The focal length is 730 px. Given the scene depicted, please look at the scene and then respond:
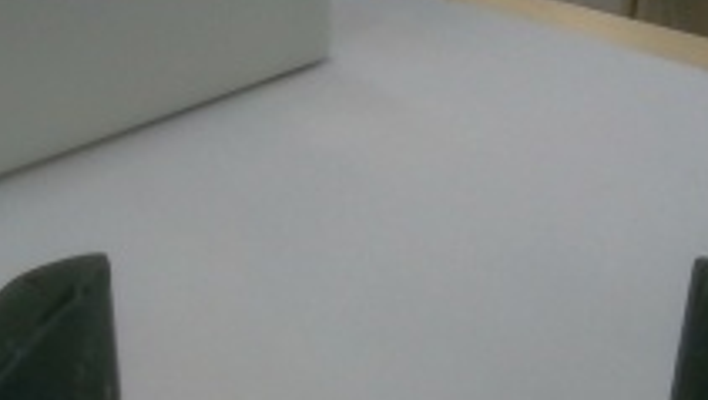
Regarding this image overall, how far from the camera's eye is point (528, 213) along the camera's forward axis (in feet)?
1.042

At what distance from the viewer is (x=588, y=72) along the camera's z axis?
0.433m

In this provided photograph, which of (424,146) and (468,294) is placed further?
(424,146)

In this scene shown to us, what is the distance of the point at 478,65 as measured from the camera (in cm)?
45.1

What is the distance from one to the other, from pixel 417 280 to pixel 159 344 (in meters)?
0.100

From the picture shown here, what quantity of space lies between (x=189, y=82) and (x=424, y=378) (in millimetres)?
235

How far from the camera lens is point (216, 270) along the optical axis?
29.4 centimetres

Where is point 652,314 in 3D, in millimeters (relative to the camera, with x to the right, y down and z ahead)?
(106, 41, 261)

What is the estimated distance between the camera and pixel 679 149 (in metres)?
0.355

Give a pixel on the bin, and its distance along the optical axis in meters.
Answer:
(72, 28), 0.352 meters

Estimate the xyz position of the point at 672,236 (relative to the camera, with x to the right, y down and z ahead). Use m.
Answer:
(0.128, 0.015, 0.298)

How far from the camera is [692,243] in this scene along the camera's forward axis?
0.293 m

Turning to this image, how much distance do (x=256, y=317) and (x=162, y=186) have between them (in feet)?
0.365

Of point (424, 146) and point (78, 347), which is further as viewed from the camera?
point (424, 146)

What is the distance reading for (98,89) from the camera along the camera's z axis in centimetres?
37.4

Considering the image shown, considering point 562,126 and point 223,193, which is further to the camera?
point 562,126

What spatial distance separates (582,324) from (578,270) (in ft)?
0.100

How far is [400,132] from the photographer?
384mm
